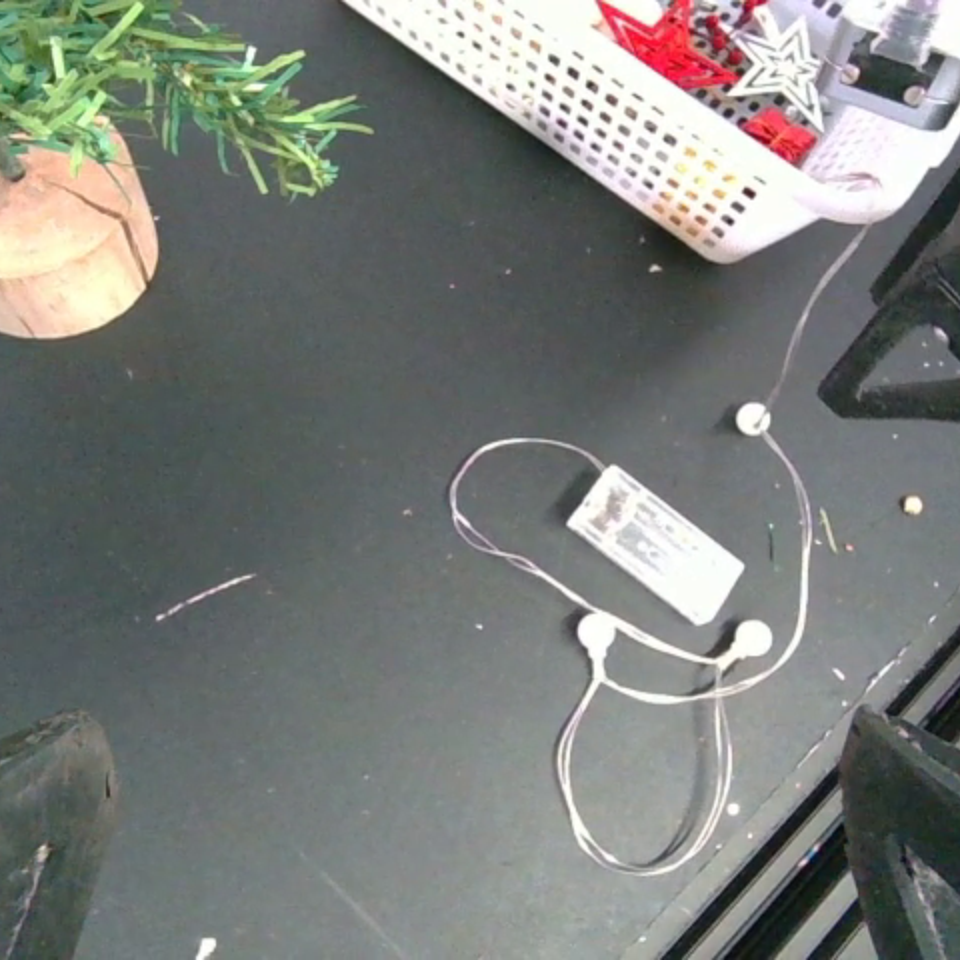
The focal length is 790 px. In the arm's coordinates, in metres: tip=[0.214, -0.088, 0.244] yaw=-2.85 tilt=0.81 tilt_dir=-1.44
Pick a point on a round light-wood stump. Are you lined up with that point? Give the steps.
Round light-wood stump: at (55, 259)
Spot straight below the gripper: (383, 767)
Offset right in the image: about -0.140 m
Offset up in the image: about 0.184 m
Image right, in the arm's axes = (cos(yaw), sin(yaw)) = (cos(-2.85), sin(-2.85)) = (-0.958, -0.287)
Image up, in the arm's axes = (-sin(yaw), cos(yaw)) = (0.287, -0.958)
Move = offset right * image right + offset up * image up = -0.140 * (-0.958, -0.287) + 0.184 * (0.287, -0.958) = (0.187, -0.136) m
New position = tip + move = (0.214, -0.088) + (0.187, -0.136) = (0.401, -0.224) m
Length of the move = sqrt(0.187^2 + (-0.136)^2) = 0.231 m
Lined up (within 0.02 m)? 0.231 >= 0.02, so no
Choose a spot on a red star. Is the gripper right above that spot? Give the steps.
Red star: at (663, 45)
Spot straight below the gripper: (383, 767)
Offset right in the image: about 0.133 m
Offset up in the image: about 0.379 m
Image right, in the arm's axes = (cos(yaw), sin(yaw)) = (cos(-2.85), sin(-2.85)) = (-0.958, -0.287)
Image up, in the arm's axes = (-sin(yaw), cos(yaw)) = (0.287, -0.958)
Move = offset right * image right + offset up * image up = 0.133 * (-0.958, -0.287) + 0.379 * (0.287, -0.958) = (-0.019, -0.401) m
New position = tip + move = (0.214, -0.088) + (-0.019, -0.401) = (0.195, -0.489) m
Length of the move = sqrt((-0.019)^2 + (-0.401)^2) = 0.401 m
Lined up (within 0.02 m)? 0.401 >= 0.02, so no
